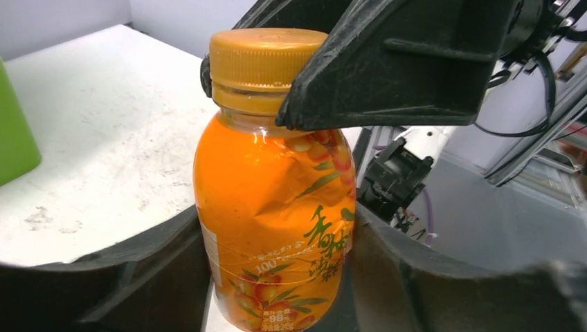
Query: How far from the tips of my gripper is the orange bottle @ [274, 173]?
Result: Estimated at 6.6 centimeters.
